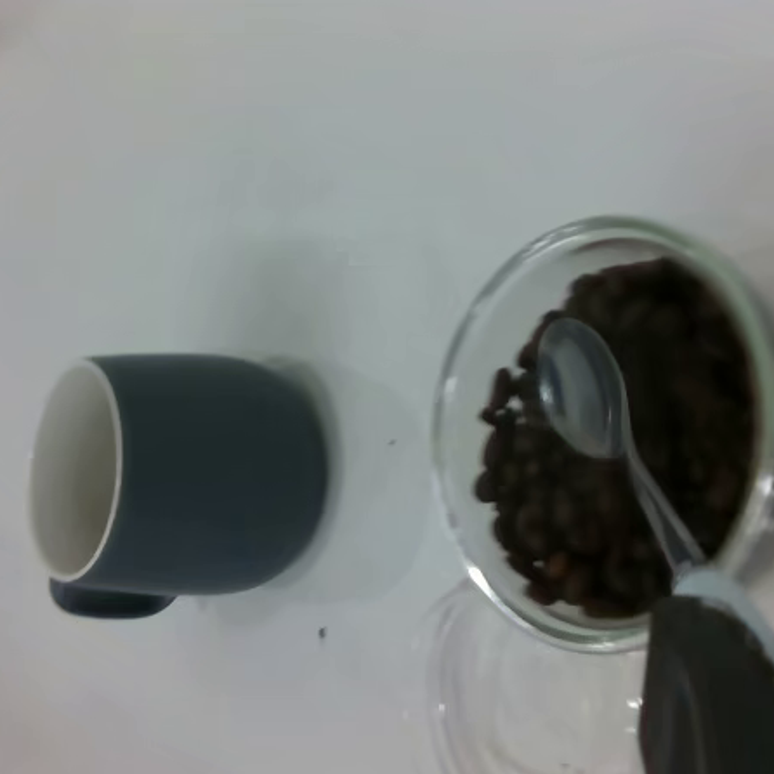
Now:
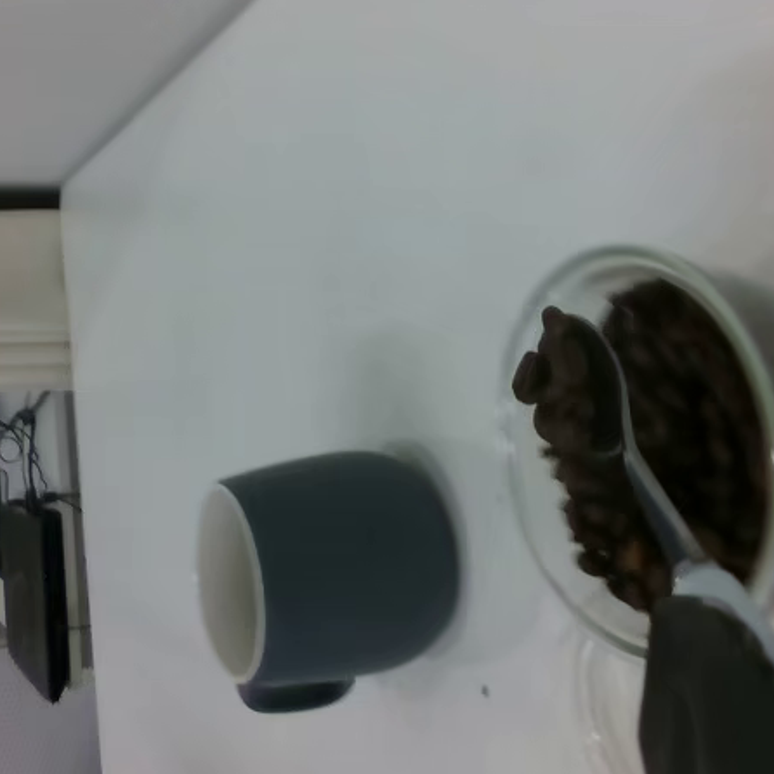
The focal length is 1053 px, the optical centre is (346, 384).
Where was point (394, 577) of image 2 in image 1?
[261, 500]
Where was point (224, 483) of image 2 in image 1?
[96, 361]
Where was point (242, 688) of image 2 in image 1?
[56, 584]
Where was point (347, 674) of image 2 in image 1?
[183, 591]
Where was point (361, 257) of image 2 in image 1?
[286, 151]
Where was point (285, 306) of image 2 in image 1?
[177, 183]
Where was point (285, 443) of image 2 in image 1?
[143, 331]
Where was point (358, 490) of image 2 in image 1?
[242, 400]
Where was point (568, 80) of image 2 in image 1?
[587, 16]
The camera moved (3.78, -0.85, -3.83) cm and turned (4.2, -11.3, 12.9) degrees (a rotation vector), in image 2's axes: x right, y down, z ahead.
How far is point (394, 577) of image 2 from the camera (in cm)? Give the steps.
Match in image 1: (261, 500)
Lens distortion: small
Without the rotation = (261, 500) rotated by (-4.2, 11.3, -12.9) degrees = (505, 572)
Shift in x = 505 - 394 = 111 px
Pixels from centre = 505 - 346 = 159 px
Depth = (focal length * move right - pixels from centre * move ahead) / shift = (1053 * 3.78 - 159 * (-3.83)) / 111 = (3980.34 - (-608.97)) / 111 = 4589.31 / 111 = 41.3 cm
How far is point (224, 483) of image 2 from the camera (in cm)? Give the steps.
Match in image 1: (96, 361)
Lens distortion: small
Without the rotation = (96, 361) rotated by (-4.2, 11.3, -12.9) degrees = (316, 470)
Shift in x = 316 - 224 = 92 px
Pixels from centre = 316 - 346 = -30 px
Depth = (focal length * move right - pixels from centre * move ahead) / shift = (1053 * 3.78 - (-30) * (-3.83)) / 92 = (3980.34 - 114.9) / 92 = 3865.44 / 92 = 42.0 cm
